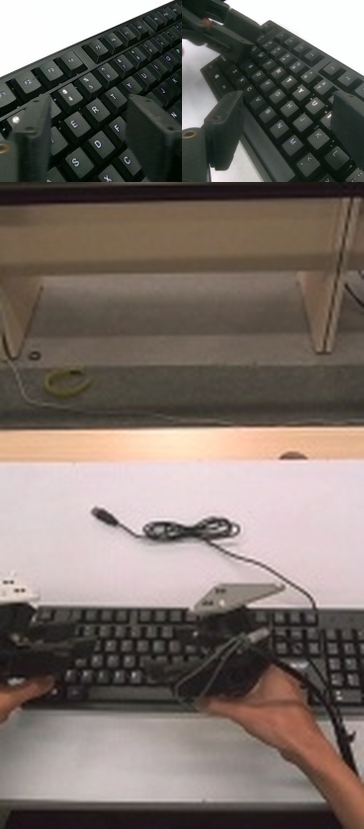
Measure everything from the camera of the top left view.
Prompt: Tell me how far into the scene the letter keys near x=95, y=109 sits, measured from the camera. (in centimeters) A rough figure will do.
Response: Its depth is about 14 centimeters.

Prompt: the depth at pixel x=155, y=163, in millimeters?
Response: Roughly 77 millimeters.

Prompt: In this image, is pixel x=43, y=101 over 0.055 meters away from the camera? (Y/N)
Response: Y.

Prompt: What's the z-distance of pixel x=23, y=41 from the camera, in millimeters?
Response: Looks like 183 millimeters.

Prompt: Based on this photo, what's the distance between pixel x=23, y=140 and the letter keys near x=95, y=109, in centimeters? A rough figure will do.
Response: Approximately 8 centimeters.

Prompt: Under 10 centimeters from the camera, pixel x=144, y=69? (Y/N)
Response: N.

